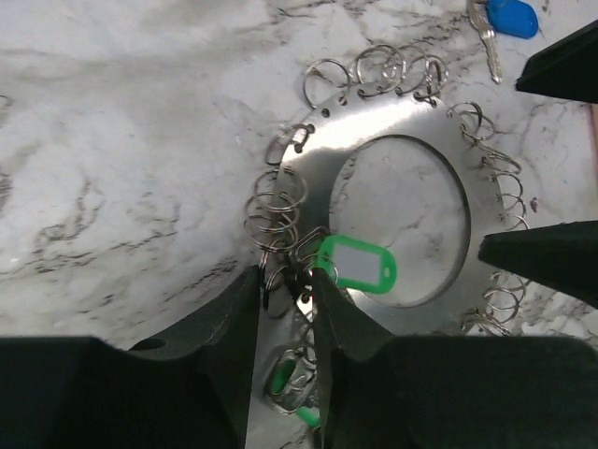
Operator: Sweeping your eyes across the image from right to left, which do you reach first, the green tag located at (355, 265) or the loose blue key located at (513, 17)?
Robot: the loose blue key
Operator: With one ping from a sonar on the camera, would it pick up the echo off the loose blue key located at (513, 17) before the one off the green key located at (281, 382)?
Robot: no
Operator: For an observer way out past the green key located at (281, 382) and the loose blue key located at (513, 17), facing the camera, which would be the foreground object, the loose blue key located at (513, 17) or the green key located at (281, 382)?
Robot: the loose blue key
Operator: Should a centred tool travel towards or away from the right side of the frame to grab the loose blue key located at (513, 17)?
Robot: towards
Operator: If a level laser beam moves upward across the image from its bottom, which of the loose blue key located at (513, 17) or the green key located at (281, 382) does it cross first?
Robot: the green key
